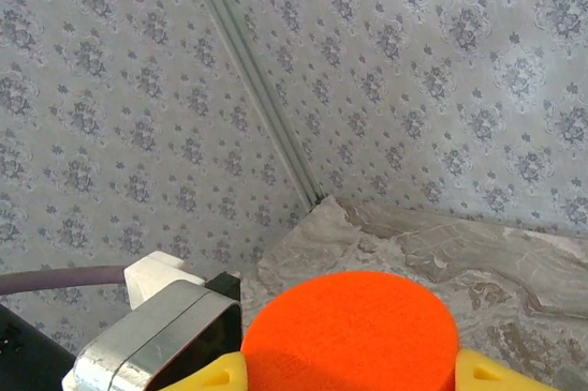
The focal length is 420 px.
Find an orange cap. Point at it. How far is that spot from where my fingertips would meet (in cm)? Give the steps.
Where the fingertips would meet: at (349, 381), depth ≈ 9.3 cm
Orange cap: at (351, 351), depth ≈ 8.8 cm
Ahead = object depth − fingertip depth = 8.8 − 9.3 = -0.5 cm
Right of the fingertips ≈ 0.0 cm
Down from the fingertips ≈ -0.8 cm
Distance = √(ahead² + right² + down²) = √((-0.5)² + 0.0² + (-0.8)²) = 0.9 cm
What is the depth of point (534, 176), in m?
0.577
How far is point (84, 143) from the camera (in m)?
0.621
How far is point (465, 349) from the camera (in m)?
0.091
